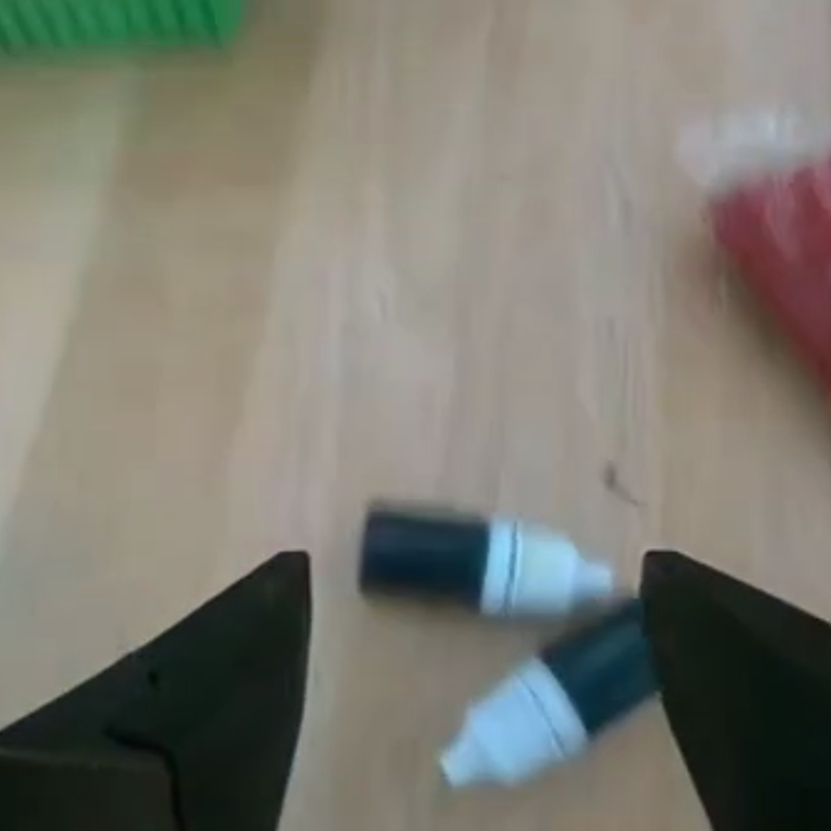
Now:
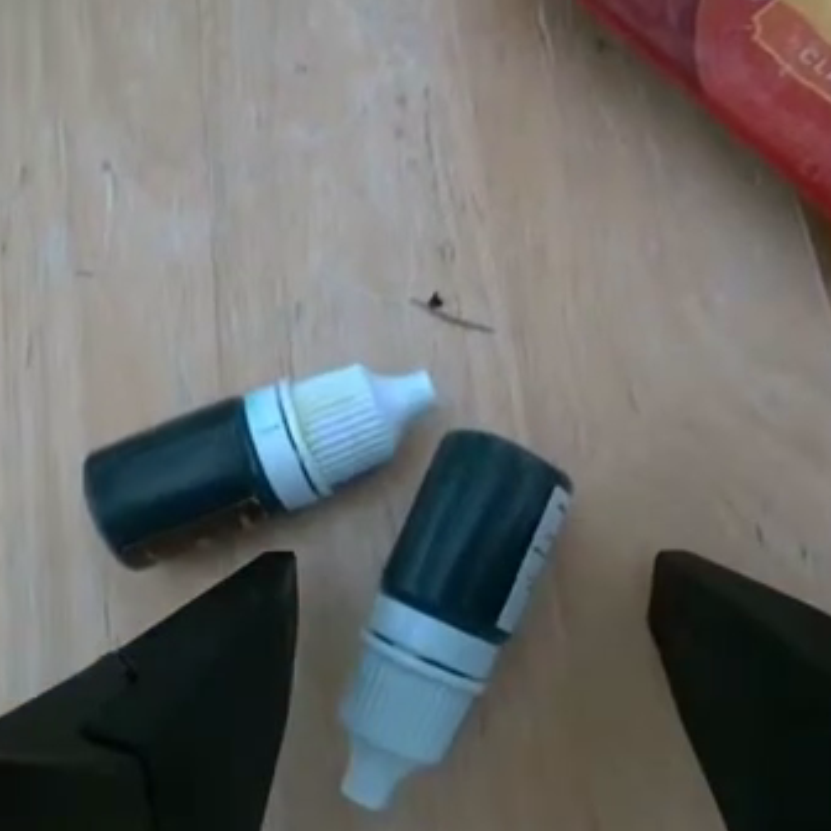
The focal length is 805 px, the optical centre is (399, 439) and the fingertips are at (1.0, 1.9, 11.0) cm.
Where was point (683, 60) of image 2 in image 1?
[827, 359]
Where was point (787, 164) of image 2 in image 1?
out of view
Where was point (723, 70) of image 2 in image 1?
out of view
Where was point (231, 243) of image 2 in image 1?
[467, 386]
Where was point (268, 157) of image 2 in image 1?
[504, 328]
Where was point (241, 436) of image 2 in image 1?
[479, 549]
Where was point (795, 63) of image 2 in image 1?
out of view
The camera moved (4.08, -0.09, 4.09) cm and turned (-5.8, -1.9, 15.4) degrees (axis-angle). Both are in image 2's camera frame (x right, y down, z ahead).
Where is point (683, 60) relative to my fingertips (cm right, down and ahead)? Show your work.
Same point in image 1: (827, 359)
Lens distortion: small
Without the rotation = (827, 359) rotated by (5.8, 1.9, -15.4) degrees = (822, 154)
Parallax in x = 822 - 683 = 139 px
Pixels from centre = 822 - 399 = 423 px
Depth = (focal length × move right - pixels from centre × move ahead) / parallax = (805 × 4.08 - 423 × 4.09) / 139 = (3284.4 - 1730.07) / 139 = 1554.33 / 139 = 11.2 cm
Right of the camera = (x - centre x) × depth / focal length = (683 - 399) × 11.2 / 805 = 4.0 cm
Down from the camera = (y - centre y) × depth / focal length = (60 - 439) × 11.2 / 805 = -5.3 cm
Offset = (right, down, depth) - fingertips = (4.0, -5.3, 11.2) - (1.0, 1.9, 11.0) = (3.0, -7.2, 0.2) cm
Between the fingers? no
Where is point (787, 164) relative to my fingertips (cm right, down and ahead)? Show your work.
Same point in image 1: out of view, so can't triangulate
Depth by eye ≈ 10.7 cm
Right of the camera = (x - centre x) × depth / focal length = (787 - 399) × 10.7 / 805 = 5.2 cm
Down from the camera = (y - centre y) × depth / focal length = (164 - 439) × 10.7 / 805 = -3.7 cm
Offset = (right, down, depth) - fingertips = (5.2, -3.7, 10.7) - (1.0, 1.9, 11.0) = (4.2, -5.6, -0.3) cm
Between the fingers? no
